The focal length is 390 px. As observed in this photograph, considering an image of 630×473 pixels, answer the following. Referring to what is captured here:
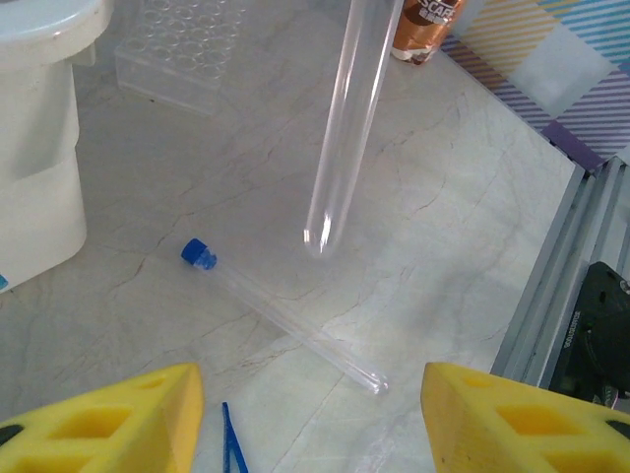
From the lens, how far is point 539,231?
39.1 cm

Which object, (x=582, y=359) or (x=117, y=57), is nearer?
(x=117, y=57)

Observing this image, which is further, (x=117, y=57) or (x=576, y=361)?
(x=576, y=361)

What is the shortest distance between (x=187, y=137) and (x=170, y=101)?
3.8 centimetres

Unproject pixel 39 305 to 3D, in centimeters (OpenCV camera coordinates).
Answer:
(-15.3, 3.9, 21.7)

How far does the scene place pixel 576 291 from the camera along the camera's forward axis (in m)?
0.37

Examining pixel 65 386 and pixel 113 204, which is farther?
pixel 113 204

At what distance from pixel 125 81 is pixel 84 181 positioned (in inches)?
3.78

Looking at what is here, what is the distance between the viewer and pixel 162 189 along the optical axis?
0.28 metres

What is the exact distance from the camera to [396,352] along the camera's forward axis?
0.28 meters

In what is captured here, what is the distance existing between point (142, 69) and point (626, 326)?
42.6 centimetres

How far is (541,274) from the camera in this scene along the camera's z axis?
0.37 metres

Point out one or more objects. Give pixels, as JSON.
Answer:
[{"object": "hanging test tube", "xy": [345, 128]}]

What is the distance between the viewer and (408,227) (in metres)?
0.33

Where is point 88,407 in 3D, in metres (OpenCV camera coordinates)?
(-0.040, 0.031, 0.070)

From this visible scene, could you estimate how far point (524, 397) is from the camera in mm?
71

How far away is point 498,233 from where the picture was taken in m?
0.37

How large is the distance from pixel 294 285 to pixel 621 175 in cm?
49.0
